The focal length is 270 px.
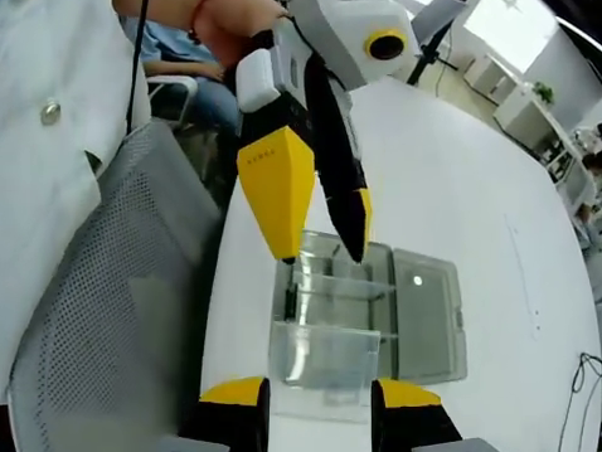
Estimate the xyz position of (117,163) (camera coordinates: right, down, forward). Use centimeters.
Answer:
(-14.5, -5.5, 17.1)

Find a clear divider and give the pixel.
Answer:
[326,356]

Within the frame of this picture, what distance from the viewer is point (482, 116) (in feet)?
9.265

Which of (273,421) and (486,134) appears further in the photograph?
(486,134)

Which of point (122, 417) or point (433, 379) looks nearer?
point (122, 417)

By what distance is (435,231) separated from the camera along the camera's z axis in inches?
15.73

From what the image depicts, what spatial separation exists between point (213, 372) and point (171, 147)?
22.5 centimetres

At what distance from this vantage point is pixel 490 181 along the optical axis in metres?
0.542

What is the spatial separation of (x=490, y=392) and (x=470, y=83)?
4.959 meters

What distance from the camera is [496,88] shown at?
3.252m

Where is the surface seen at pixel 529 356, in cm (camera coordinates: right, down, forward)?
(43.0, 23.1, 31.5)

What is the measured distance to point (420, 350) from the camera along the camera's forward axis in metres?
0.265

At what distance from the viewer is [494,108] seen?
10.880ft

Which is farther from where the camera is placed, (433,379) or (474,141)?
(474,141)

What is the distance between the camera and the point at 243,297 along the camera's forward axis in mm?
282

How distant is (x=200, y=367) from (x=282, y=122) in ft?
0.851

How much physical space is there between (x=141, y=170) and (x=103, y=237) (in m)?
0.064

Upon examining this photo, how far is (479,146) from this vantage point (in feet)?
2.060
